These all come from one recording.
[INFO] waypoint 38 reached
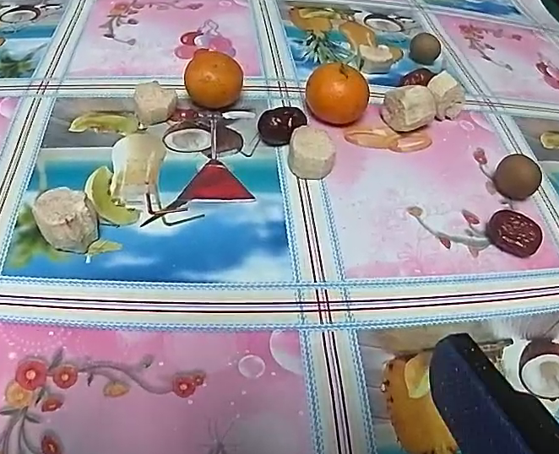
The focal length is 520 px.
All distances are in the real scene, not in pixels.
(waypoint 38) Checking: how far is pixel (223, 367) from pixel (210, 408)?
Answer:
1.7 cm
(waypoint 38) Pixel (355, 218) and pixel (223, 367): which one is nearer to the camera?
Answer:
pixel (223, 367)
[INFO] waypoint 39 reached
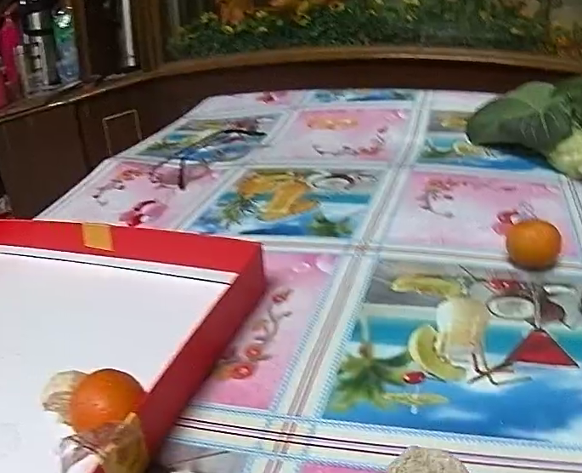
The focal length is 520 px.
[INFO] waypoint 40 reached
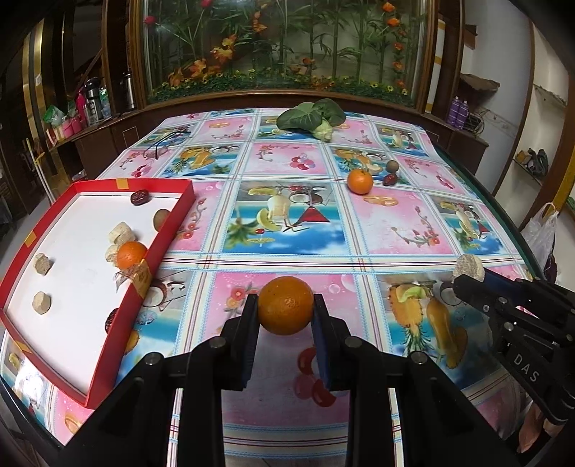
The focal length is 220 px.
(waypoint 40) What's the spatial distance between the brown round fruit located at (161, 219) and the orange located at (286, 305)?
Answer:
17.3 cm
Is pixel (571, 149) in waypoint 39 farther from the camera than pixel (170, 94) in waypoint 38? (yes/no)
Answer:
yes
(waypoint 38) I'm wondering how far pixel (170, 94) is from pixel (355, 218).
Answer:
11.8 cm
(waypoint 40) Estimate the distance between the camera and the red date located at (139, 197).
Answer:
24.0 cm
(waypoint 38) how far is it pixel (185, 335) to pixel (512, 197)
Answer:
18.8 cm
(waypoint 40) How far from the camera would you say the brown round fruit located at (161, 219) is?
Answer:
20.5 cm
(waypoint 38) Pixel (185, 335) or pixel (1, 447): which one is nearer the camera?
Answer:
pixel (1, 447)
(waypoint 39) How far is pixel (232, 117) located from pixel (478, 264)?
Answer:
41.7 cm
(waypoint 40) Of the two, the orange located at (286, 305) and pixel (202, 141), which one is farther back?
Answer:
pixel (202, 141)
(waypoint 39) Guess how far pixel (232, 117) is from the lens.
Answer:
62.9 cm
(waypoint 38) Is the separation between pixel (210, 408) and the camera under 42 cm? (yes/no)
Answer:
yes
